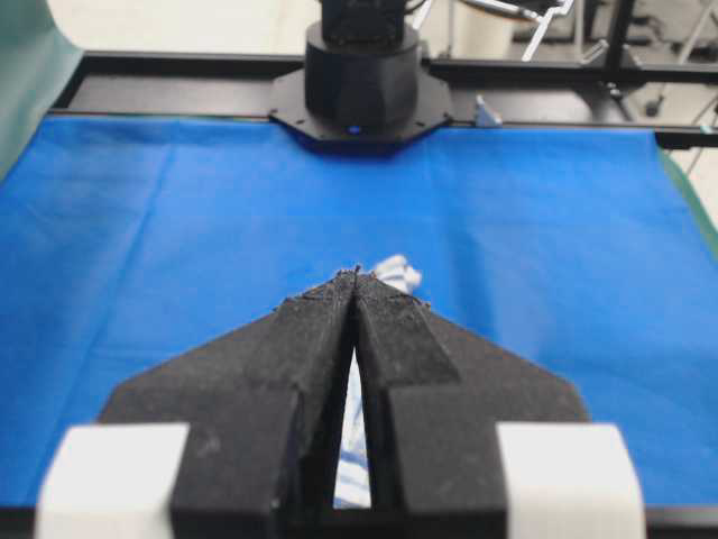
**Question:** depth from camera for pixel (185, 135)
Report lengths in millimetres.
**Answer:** 761mm

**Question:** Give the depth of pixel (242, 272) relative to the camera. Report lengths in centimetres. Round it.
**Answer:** 58cm

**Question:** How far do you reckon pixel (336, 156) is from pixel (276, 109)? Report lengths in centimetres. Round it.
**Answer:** 10cm

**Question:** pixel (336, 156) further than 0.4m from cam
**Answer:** Yes

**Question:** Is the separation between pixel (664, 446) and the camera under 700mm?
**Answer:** Yes

